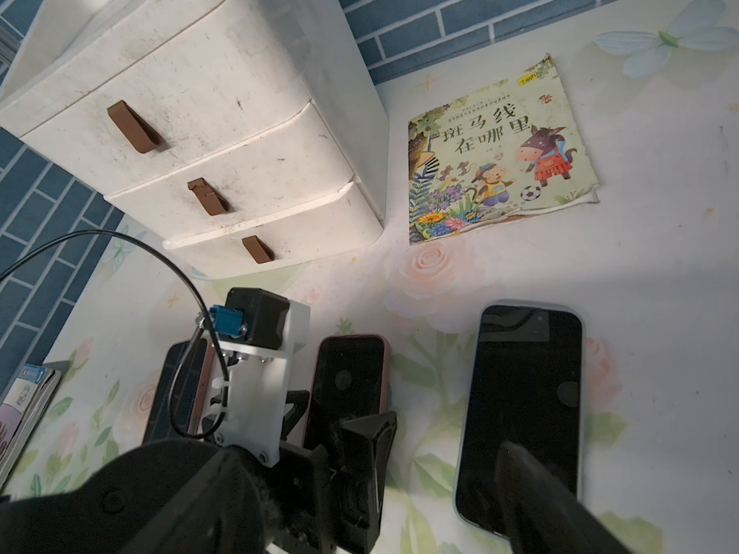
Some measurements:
sideways + vertical offset from gripper axis to the picture book located at (x=496, y=146)
Round it. Answer: 15 centimetres to the right and 4 centimetres up
In gripper-forward terms, how far away is the picture book located at (x=496, y=146) from the tips? Round it. Answer: 32 centimetres
